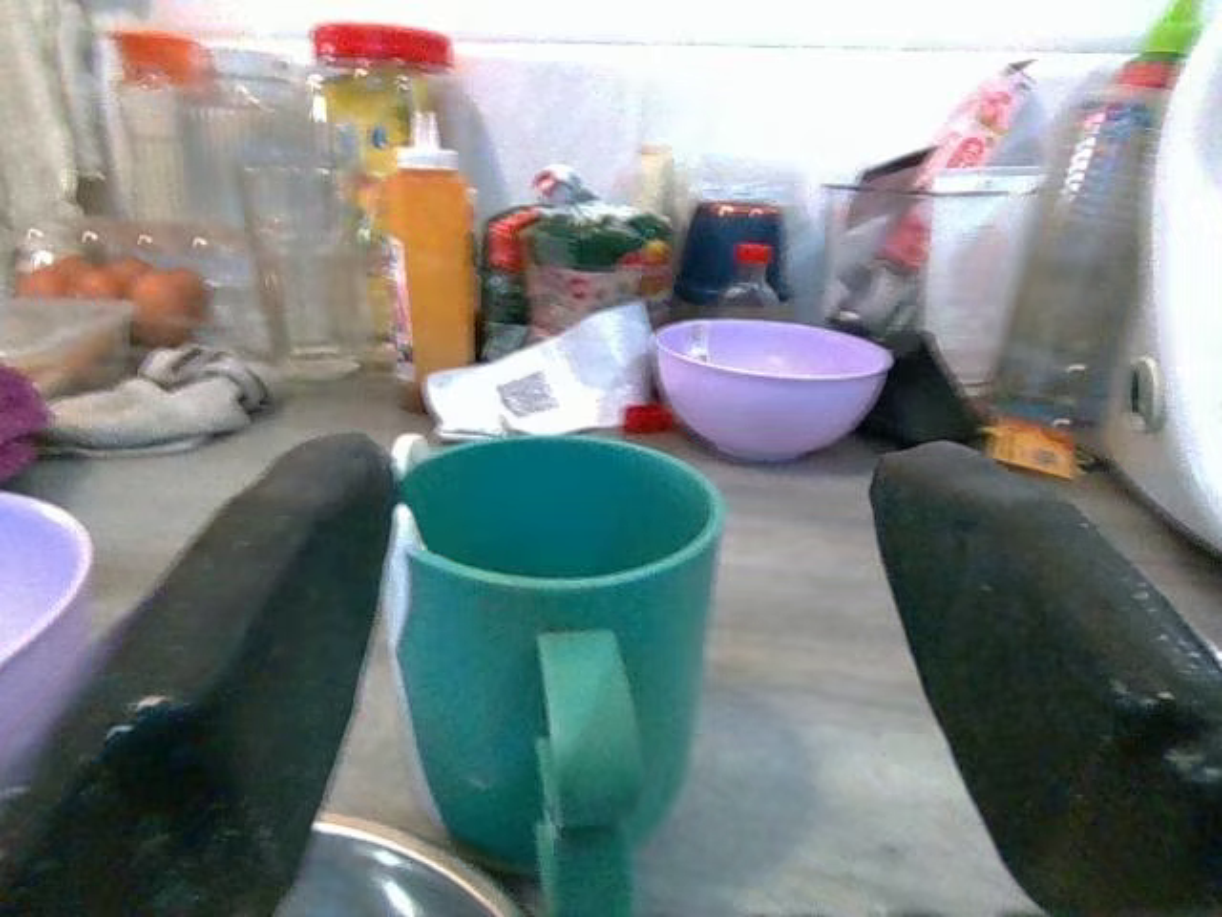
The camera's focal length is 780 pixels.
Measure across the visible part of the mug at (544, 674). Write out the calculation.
True size ≈ 7.1 cm
Edges: (397, 666), (699, 684)
Size in pixels = √((699 - 397)² + (684 - 666)²) = 303 px
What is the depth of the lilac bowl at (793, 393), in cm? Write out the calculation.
True size ≈ 12.0 cm
Edges: (659, 381), (874, 401)
Size in pixels = √((874 - 659)² + (401 - 381)²) = 216 px
Depth = focal length · true size / size in pixels = 780 · 12.0 / 216 = 43.3 cm
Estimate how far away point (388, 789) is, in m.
0.210
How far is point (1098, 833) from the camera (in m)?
0.061
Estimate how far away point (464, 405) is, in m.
0.488
